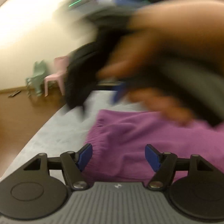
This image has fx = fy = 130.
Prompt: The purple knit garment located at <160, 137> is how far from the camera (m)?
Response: 0.261 m

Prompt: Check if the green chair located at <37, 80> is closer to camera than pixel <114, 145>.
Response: no

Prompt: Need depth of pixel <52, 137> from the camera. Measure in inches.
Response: 11.1 in

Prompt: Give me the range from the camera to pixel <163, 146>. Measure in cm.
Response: 23.5 cm

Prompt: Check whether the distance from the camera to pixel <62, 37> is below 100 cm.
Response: no

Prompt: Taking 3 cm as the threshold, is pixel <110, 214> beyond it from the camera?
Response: yes

